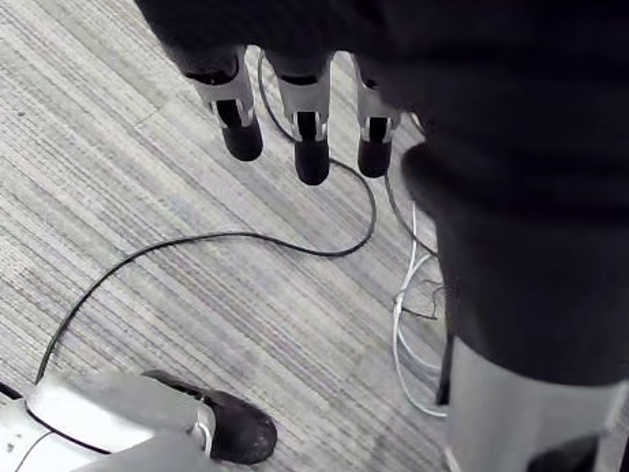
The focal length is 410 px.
How far does the spot at (x=113, y=310) lie from the point of view of this shot?
Answer: The camera is 0.527 meters from the spot at (x=113, y=310).
Depth ordering question: the spot at (x=512, y=163) in front of the spot at (x=395, y=223) relative to the camera?
Answer: yes
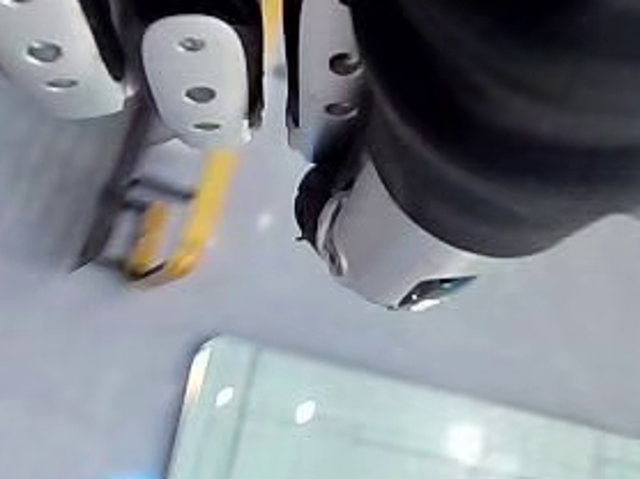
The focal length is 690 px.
How far does the spot at (x=229, y=33) lie from the point of view of this shot?
Answer: The camera is 0.105 meters from the spot at (x=229, y=33).
Depth ordering question: the spot at (x=452, y=176) in front of the spot at (x=212, y=123) relative to the camera?
Answer: yes
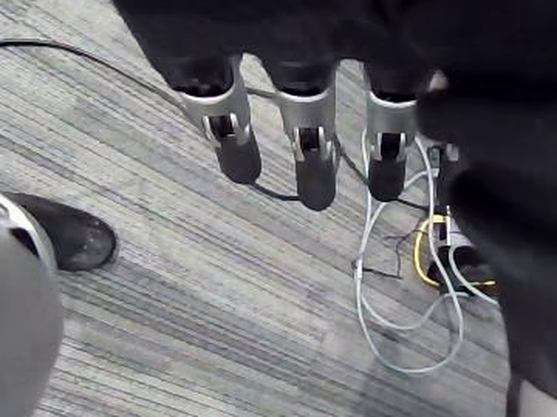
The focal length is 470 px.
How far does the spot at (x=330, y=36) lie from the point of view of this shot?
Answer: The camera is 0.090 meters from the spot at (x=330, y=36).
Depth ordering question: the spot at (x=392, y=57) in front of the spot at (x=551, y=332) relative to the camera?
Answer: no
